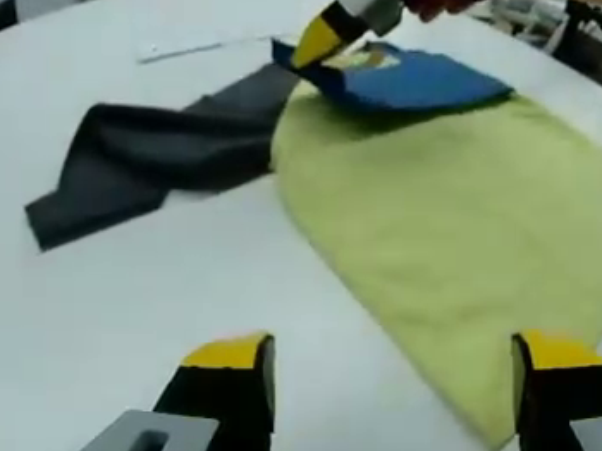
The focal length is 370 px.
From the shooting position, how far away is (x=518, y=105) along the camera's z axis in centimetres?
36.0

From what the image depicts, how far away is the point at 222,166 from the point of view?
258 mm

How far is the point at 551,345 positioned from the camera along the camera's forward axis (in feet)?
0.272

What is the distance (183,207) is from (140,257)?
4.9cm

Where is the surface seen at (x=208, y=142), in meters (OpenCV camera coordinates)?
(-0.073, -0.061, 0.271)

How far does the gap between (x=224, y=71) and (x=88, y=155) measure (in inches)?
7.93

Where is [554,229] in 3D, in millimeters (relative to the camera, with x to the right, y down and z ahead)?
(193, 8, 233)

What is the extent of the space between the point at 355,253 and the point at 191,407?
0.518 ft

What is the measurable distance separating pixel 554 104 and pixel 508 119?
5.34 inches

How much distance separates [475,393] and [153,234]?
21.2 cm

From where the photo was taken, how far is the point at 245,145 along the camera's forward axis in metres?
0.263

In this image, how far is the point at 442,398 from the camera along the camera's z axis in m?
0.160

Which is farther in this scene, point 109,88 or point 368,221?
point 109,88

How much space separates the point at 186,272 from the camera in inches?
8.35

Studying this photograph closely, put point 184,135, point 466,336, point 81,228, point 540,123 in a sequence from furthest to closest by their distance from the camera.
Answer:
point 540,123 → point 184,135 → point 81,228 → point 466,336

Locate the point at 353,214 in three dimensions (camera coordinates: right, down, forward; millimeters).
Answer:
(35, -7, 243)

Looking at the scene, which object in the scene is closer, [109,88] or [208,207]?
[208,207]

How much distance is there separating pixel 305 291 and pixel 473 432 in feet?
0.390

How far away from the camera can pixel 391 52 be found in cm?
43.7

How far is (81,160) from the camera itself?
0.842 feet

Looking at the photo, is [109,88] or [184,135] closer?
[184,135]

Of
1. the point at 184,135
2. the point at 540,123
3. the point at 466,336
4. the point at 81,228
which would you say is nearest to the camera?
the point at 466,336

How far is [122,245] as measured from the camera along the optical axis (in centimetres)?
22.4
